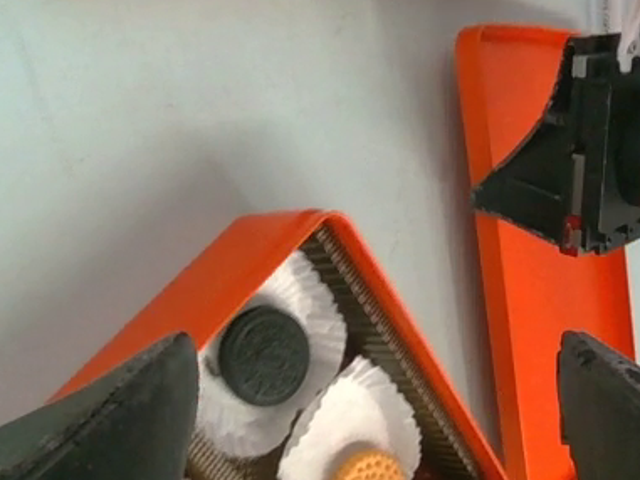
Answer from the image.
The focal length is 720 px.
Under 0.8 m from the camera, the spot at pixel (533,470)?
yep
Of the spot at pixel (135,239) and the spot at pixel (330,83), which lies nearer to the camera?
the spot at pixel (135,239)
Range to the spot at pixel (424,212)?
0.433 m
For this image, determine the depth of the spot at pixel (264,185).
0.357 m
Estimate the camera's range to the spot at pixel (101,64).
0.306 m
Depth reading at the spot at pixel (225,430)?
0.328 m
